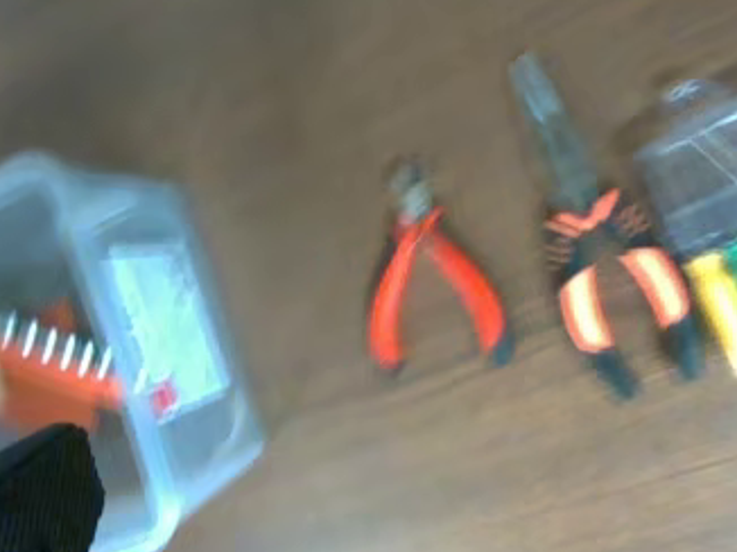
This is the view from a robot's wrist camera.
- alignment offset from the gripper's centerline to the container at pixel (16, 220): Left 11 inches; down 5 inches.
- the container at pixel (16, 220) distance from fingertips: 18 inches.
